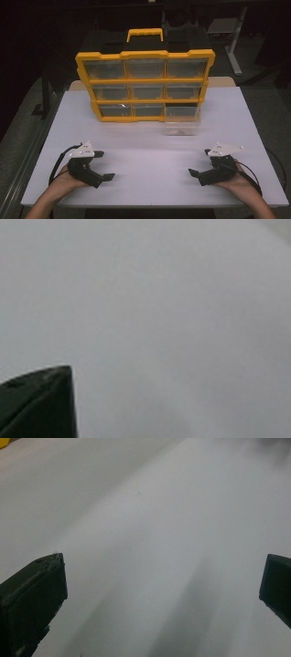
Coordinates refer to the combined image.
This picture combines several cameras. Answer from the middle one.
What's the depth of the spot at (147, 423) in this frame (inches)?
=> The depth is 5 in.
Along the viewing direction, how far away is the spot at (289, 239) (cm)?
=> The spot at (289, 239) sits about 17 cm away.
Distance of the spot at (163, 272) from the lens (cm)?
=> 17 cm or so.
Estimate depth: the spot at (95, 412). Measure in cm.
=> Somewhere near 14 cm.
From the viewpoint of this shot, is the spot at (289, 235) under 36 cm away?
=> Yes
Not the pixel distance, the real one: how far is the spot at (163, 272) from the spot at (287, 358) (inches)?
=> It's about 2 in.
